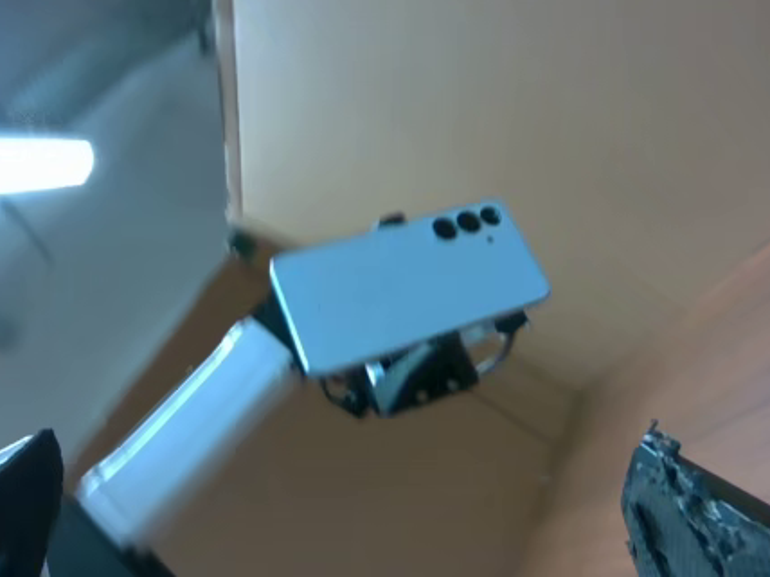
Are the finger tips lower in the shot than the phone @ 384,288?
Yes.
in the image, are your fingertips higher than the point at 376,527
Yes.
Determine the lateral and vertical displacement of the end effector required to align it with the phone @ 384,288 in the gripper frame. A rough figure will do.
Shift 1 in to the right and 3 in down.
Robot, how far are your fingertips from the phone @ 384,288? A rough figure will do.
The gap is 9 in.
